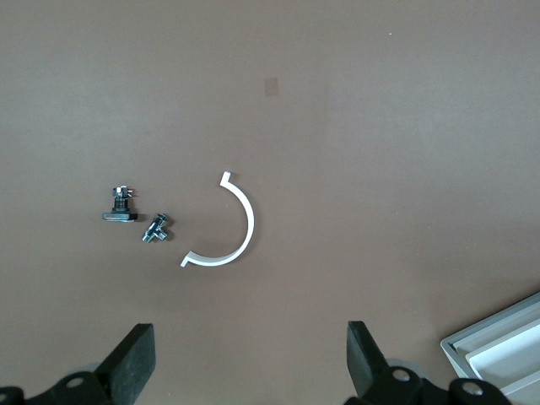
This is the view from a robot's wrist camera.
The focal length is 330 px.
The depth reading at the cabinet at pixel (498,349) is 0.518 meters.
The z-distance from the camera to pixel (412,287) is 0.603 meters.
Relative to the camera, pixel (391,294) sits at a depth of 0.607 meters.
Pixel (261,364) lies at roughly 0.643 meters from the camera.
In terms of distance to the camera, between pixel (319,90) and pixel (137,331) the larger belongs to pixel (319,90).
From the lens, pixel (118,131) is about 0.589 meters away.
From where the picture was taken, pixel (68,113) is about 0.589 meters away.
